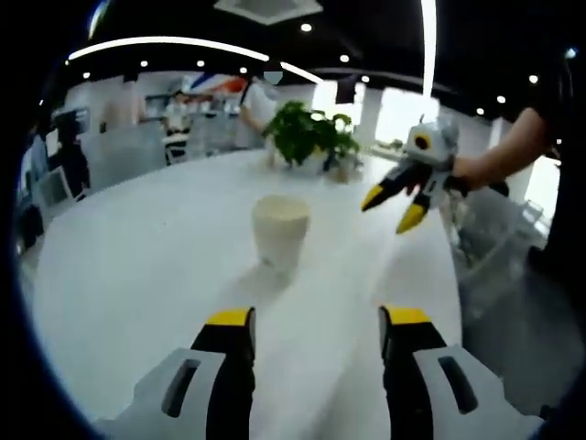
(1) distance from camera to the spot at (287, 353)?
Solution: About 18.0 centimetres from the camera.
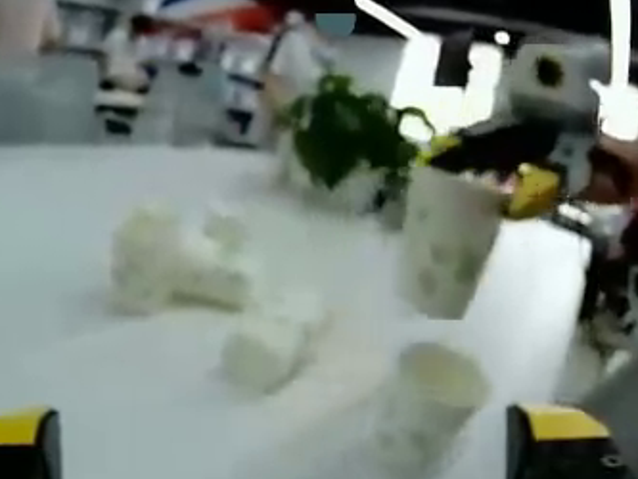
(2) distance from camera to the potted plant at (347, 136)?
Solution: About 81.9 centimetres from the camera.
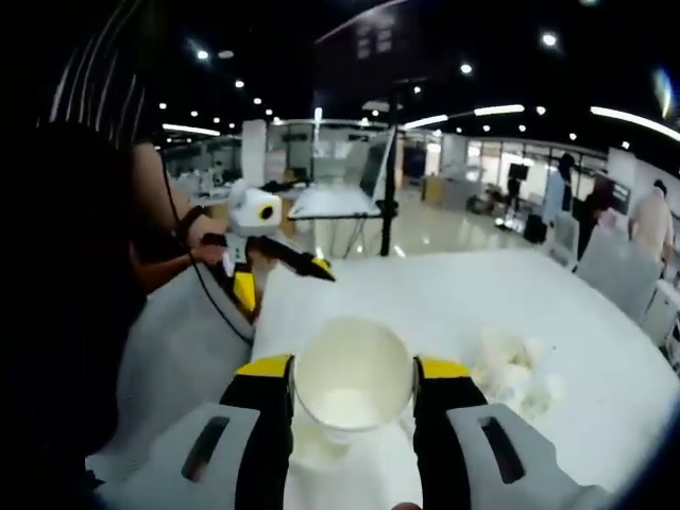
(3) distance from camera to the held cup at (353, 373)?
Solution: About 10.3 centimetres from the camera.
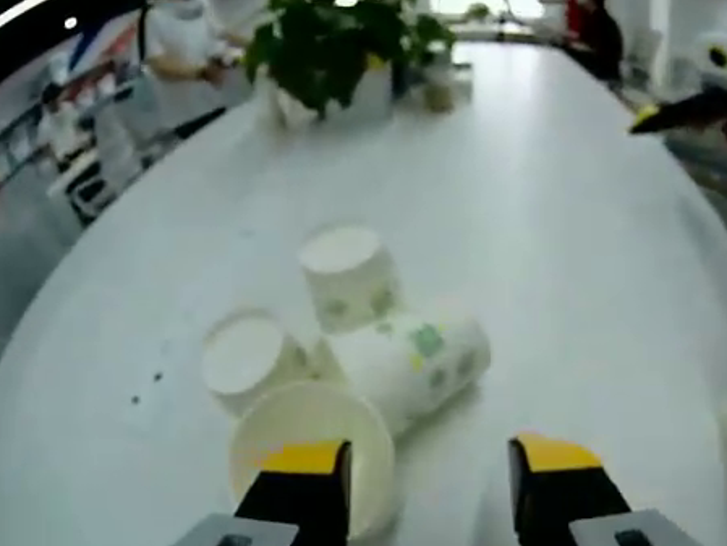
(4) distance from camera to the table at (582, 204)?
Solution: About 32.3 centimetres from the camera.
